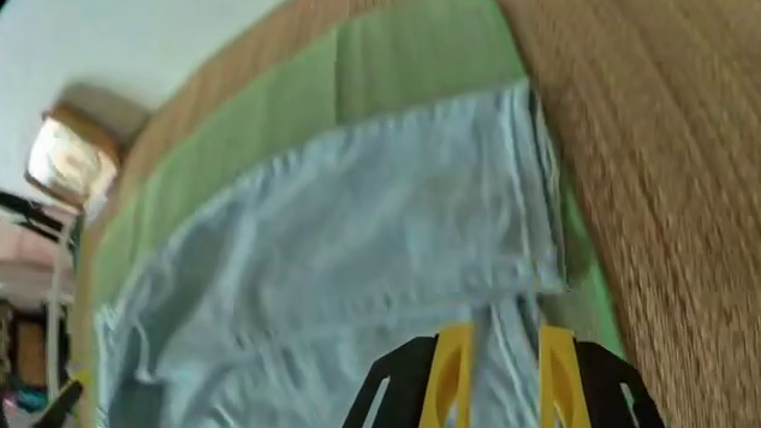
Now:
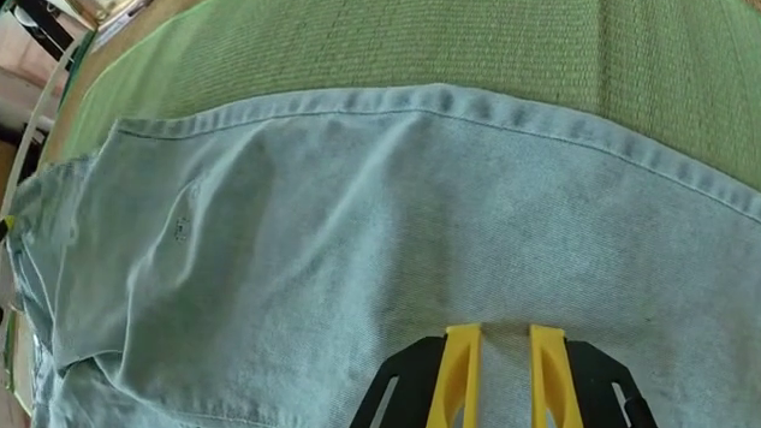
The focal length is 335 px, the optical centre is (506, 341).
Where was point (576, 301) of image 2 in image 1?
[344, 232]
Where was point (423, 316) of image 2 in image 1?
[280, 279]
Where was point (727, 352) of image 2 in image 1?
[451, 210]
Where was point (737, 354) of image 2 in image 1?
[459, 207]
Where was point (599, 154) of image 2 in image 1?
[343, 152]
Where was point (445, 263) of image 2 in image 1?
[286, 249]
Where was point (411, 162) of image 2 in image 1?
[266, 210]
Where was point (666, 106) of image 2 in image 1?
[381, 100]
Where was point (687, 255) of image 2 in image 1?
[402, 172]
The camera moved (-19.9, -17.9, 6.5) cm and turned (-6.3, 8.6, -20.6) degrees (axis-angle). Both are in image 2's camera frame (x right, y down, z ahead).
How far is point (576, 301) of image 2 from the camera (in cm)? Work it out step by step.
Same point in image 1: (344, 232)
Lens distortion: too large to triangulate
Estimated depth ≈ 20.7 cm
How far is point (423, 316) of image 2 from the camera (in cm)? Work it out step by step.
Same point in image 1: (280, 279)
Lens distortion: too large to triangulate
Estimated depth ≈ 20.6 cm
